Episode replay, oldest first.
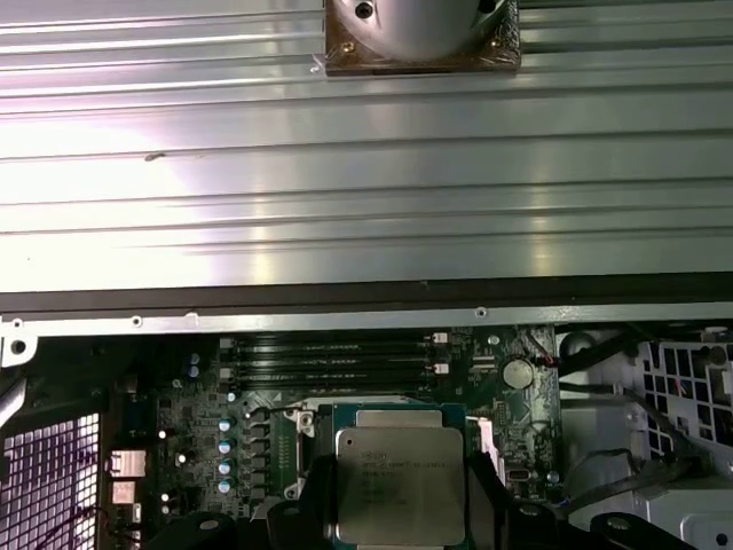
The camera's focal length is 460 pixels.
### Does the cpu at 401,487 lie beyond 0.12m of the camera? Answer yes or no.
Yes.

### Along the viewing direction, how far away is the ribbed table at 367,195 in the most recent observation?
Around 0.36m.

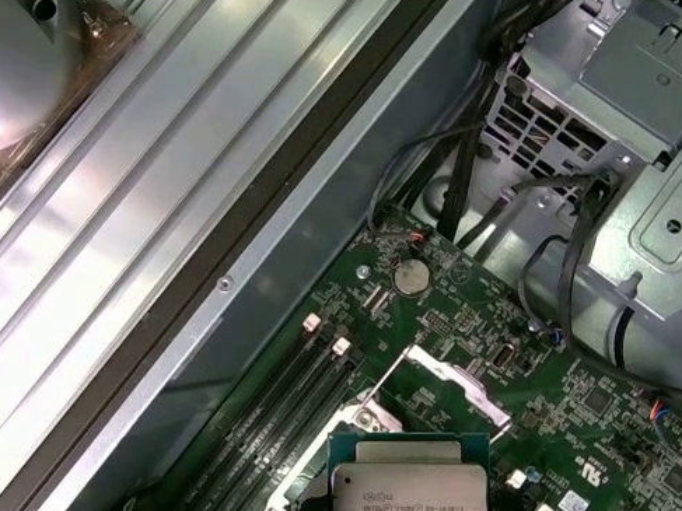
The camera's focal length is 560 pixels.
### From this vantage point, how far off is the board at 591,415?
Around 0.29m.

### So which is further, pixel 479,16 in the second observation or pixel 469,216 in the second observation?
Pixel 469,216 in the second observation.

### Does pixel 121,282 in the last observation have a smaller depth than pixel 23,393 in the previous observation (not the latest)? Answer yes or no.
No.

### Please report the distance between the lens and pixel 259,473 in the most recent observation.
Around 0.30m.

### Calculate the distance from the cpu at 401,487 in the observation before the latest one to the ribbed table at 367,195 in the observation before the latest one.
Around 0.25m.

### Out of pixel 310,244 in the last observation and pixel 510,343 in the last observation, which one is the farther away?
Pixel 510,343 in the last observation.

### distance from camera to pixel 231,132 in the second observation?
Around 0.36m.

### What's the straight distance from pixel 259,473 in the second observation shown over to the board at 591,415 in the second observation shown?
Around 0.19m.

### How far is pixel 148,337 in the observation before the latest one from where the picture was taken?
Around 0.33m.

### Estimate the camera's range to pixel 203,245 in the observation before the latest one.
Around 0.36m.

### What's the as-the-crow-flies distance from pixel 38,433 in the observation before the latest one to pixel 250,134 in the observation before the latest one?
Around 0.25m.

